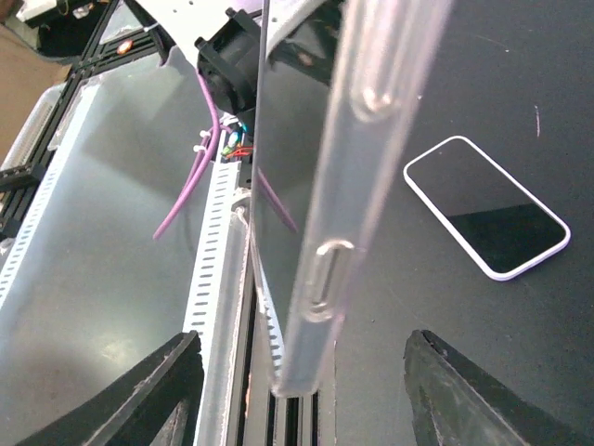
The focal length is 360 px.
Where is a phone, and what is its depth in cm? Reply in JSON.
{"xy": [502, 225], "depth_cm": 32.6}
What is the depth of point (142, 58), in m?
0.763
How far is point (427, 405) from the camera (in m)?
0.081
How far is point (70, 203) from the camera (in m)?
0.601
